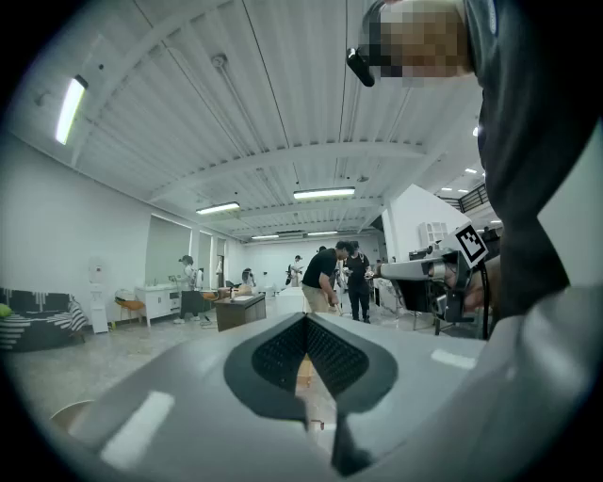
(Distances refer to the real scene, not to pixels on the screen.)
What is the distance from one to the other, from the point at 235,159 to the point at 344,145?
5.469 ft

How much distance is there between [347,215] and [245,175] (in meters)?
3.405

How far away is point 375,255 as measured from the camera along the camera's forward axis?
545.6 cm

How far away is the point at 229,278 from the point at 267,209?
3407 mm

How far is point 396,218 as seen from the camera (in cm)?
288.1

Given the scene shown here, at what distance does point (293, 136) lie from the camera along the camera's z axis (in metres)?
1.625

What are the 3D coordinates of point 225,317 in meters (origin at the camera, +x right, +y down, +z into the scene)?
(-1.060, 1.019, 1.668)

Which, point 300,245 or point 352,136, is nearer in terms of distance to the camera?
point 352,136

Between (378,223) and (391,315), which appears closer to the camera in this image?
(391,315)

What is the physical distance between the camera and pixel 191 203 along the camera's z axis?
3.041 meters

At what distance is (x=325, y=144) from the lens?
176.7 cm

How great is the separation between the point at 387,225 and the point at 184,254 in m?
6.080

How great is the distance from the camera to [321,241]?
5.373 metres

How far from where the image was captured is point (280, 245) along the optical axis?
17.866 feet

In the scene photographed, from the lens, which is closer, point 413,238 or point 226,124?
point 226,124

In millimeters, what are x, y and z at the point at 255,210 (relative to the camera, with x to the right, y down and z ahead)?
(-1341, -932, 3836)

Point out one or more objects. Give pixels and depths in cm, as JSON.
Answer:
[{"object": "dark wooden cabinet", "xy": [241, 310], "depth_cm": 166.2}]

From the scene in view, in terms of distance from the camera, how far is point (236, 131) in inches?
56.19
